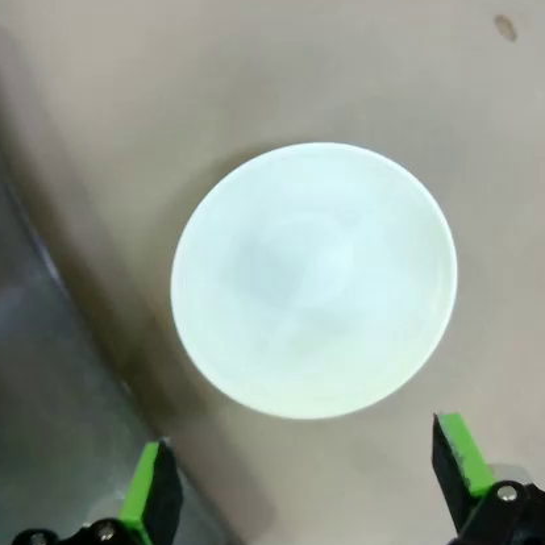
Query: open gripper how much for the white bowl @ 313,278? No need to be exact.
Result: About 11cm, judging by the image.
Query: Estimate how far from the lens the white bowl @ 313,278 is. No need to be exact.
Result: 19cm from the camera.
